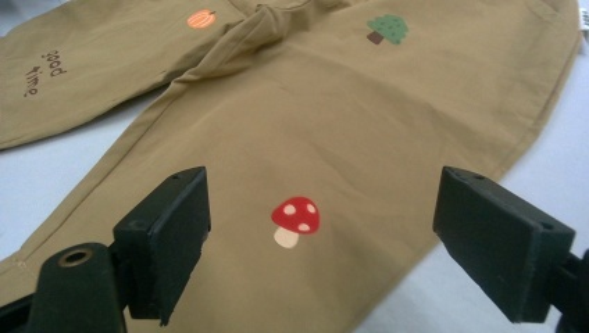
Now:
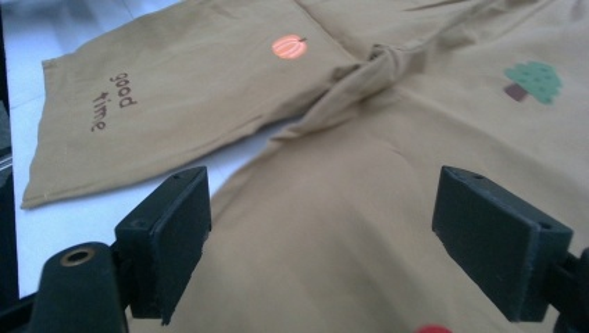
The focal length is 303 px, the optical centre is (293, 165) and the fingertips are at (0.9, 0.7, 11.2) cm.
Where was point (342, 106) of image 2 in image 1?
[232, 52]
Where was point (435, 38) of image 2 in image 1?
[312, 0]
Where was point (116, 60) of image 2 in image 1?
[47, 40]
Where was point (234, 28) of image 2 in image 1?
[155, 8]
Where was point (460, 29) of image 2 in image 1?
out of view
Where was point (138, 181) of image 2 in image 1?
[67, 129]
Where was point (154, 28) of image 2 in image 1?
[83, 12]
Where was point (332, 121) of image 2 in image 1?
[228, 66]
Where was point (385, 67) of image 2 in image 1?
[265, 20]
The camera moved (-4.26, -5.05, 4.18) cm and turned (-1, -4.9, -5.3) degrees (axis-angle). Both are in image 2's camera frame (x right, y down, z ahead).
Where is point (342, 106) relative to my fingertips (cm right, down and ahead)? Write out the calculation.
Match in image 1: (232, 52)
Lens distortion: small
Corrected for the turn = (232, 52) rotated by (1, 4.9, 5.3) degrees = (269, 43)
Disparity in x = 269 − 342 = -73 px
Pixels from centre = 269 − 293 = -24 px
Depth = (focal length × move right − pixels from centre × move ahead) ÷ disparity = (303 × (-4.26) − (-24) × 4.18) ÷ (-73) = (-1290.78 − (-100.32)) ÷ (-73) = -1190.46 ÷ (-73) = 16.3 cm
Right of the camera = (x − centre x) × depth ÷ focal length = (342 − 293) × 16.3 ÷ 303 = 2.6 cm
Down from the camera = (y − centre y) × depth ÷ focal length = (106 − 165) × 16.3 ÷ 303 = -3.2 cm
From the fingertips = (right, down, depth) − fingertips = (2.6, -3.2, 16.3) − (0.9, 0.7, 11.2) = (1.7, -3.9, 5.1) cm
Would closing now pinch that exact spot? no
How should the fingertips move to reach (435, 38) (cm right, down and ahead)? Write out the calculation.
Match in image 1: (312, 0)
Lens distortion: small
Corrected for the turn = (312, 0) rotated by (1, 4.9, 5.3) degrees = (354, -5)
Disparity in x = 354 − 435 = -81 px
Pixels from centre = 354 − 293 = 61 px
Depth = (focal length × move right − pixels from centre × move ahead) ÷ disparity = (303 × (-4.26) − 61 × 4.18) ÷ (-81) = (-1290.78 − 254.98) ÷ (-81) = -1545.76 ÷ (-81) = 19.1 cm
Right of the camera ≈ 9.0 cm
Down from the camera ≈ -8.1 cm
From the fingertips = (right, down, depth) − fingertips = (9.0, -8.1, 19.1) − (0.9, 0.7, 11.2) = (8.1, -8.8, 7.9) cm
Would closing now pinch that exact spot? no
